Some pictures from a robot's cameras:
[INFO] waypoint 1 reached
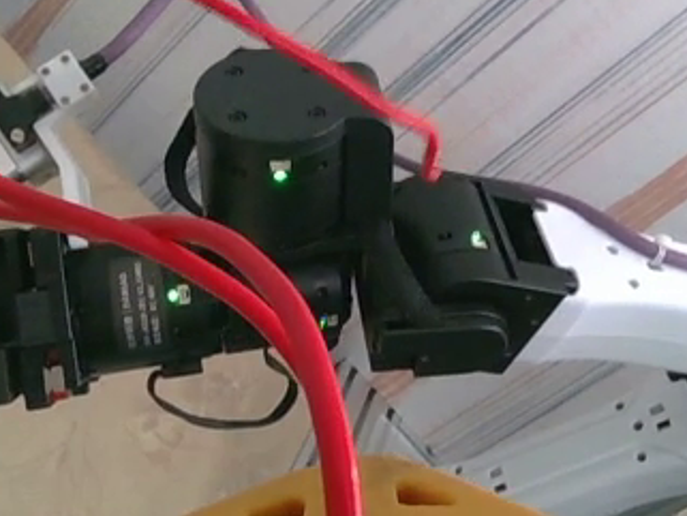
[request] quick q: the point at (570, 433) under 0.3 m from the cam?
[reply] nope
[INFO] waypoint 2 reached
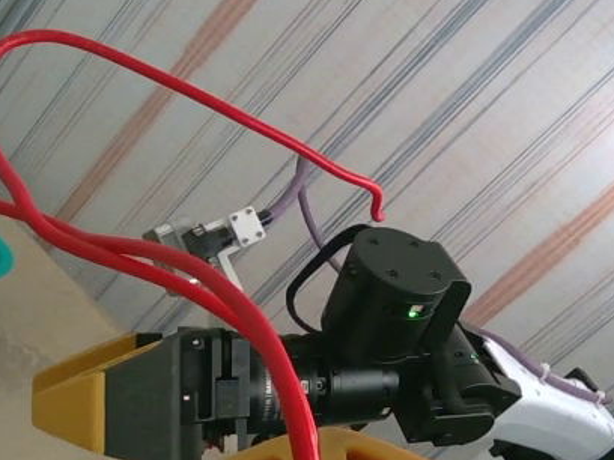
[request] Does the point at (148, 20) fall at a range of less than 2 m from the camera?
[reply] yep
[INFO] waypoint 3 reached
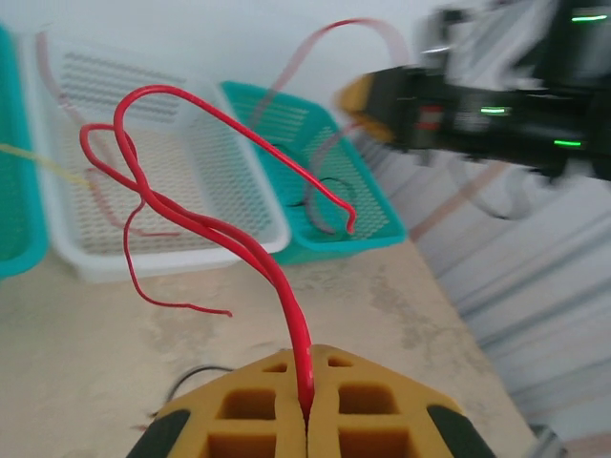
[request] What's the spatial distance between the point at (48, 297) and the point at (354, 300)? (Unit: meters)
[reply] 0.442
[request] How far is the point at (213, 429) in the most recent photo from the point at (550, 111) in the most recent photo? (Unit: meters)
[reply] 0.328
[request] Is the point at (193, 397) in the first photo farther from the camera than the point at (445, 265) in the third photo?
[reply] nope
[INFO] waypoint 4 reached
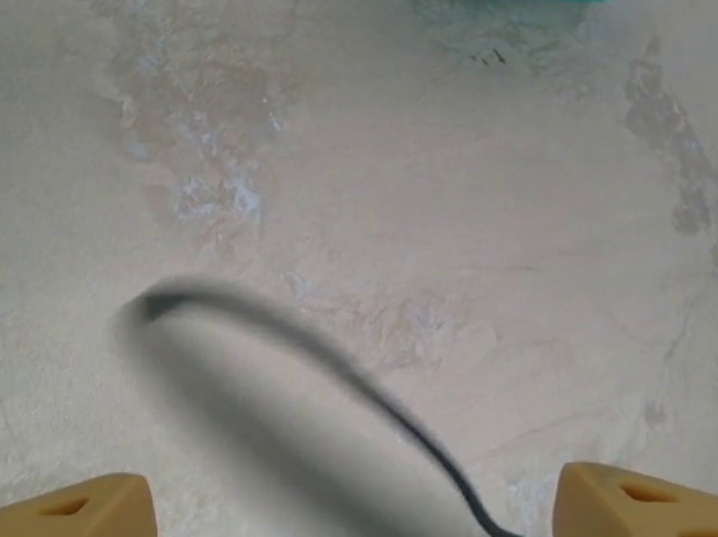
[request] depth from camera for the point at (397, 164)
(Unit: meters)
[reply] 0.348
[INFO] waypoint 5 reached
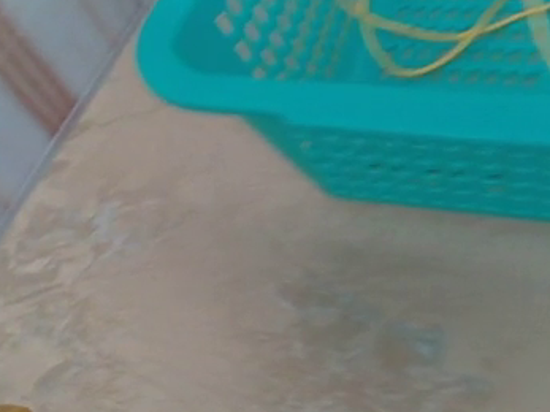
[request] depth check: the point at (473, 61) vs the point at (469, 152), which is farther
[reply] point at (473, 61)
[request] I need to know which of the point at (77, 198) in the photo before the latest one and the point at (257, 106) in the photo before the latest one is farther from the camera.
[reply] point at (257, 106) in the photo before the latest one
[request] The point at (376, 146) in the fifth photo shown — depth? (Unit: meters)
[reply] 0.207
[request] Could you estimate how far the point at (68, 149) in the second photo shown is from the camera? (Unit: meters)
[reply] 0.866
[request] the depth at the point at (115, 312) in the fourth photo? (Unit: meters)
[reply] 0.249
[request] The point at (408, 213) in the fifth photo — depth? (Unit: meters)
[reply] 0.266
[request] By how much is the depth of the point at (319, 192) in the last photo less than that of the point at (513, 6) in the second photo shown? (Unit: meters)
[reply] 0.441
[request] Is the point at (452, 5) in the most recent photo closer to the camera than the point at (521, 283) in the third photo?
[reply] yep
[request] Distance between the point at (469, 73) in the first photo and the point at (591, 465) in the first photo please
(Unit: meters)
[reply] 0.382
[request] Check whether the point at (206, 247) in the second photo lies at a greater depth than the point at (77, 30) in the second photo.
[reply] nope
